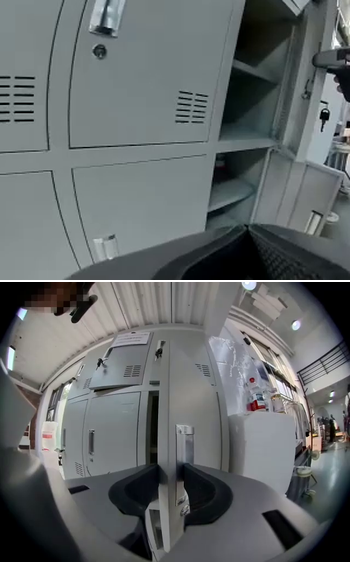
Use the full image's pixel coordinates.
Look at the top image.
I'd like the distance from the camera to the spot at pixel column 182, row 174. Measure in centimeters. 38.3
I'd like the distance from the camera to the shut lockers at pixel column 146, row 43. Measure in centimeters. 27.6
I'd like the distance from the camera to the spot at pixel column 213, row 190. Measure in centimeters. 63.6
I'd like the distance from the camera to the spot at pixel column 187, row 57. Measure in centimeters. 31.2
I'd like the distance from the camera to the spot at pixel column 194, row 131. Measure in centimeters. 36.7
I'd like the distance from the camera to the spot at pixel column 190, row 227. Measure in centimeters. 44.5
